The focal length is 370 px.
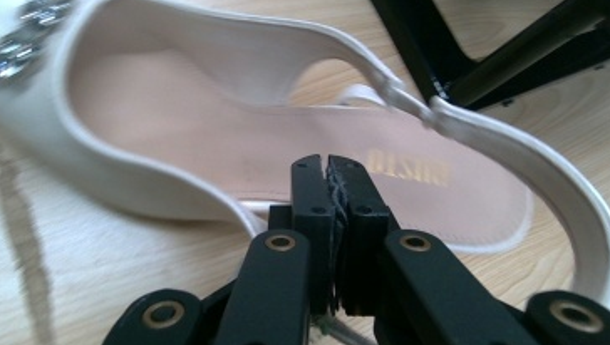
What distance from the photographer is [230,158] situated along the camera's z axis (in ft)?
0.552

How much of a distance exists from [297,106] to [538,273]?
172mm

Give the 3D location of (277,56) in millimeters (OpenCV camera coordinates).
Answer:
(-13, -53, 167)

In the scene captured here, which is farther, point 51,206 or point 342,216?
point 51,206

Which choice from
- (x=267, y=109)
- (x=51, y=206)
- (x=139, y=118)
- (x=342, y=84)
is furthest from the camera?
(x=342, y=84)

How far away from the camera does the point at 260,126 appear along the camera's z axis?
6.99 inches

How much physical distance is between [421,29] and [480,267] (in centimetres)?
14.7

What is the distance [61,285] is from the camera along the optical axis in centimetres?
12.8

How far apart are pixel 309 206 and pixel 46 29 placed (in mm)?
125

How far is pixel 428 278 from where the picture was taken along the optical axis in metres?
0.064

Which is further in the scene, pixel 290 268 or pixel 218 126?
pixel 218 126

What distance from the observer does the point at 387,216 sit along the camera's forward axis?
82mm

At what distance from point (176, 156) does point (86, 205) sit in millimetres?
41

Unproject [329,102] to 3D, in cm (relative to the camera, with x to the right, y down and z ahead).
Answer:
(1.3, -3.8, 20.0)

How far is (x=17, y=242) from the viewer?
127 mm

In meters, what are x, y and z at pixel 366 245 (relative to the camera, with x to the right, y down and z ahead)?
(0.014, 0.017, 0.083)

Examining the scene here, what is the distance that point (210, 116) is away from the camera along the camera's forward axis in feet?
0.559

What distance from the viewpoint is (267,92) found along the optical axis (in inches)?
7.02

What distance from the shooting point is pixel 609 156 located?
0.928 feet

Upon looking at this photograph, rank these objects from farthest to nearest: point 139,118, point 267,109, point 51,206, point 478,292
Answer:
1. point 267,109
2. point 139,118
3. point 51,206
4. point 478,292

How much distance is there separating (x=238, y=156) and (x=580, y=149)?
253 millimetres

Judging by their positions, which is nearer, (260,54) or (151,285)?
(151,285)

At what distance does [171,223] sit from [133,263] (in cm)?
2.1
